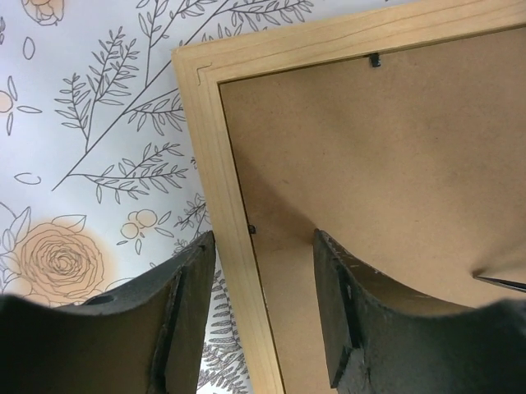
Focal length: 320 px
**Along the line the hand is pointing, how far ahead of the fingertips does the light wooden strip located at 207,65 lie? Roughly is fine.**
0.04 meters

**right of the claw: the light wooden strip located at 207,65? Write 1 for yes and 0 for no.**
0

